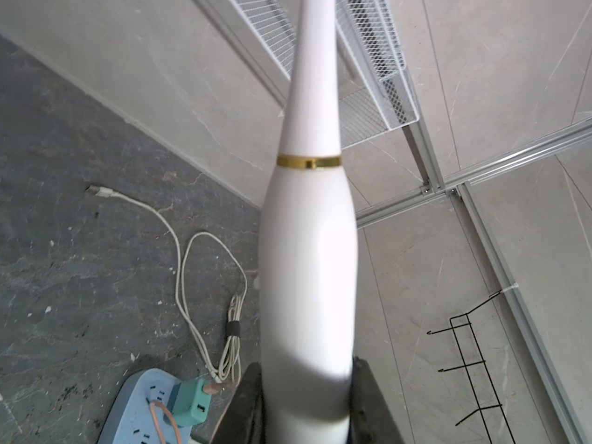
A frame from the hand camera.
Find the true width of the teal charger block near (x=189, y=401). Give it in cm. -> about 4.4 cm
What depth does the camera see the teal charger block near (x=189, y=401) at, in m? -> about 0.358 m
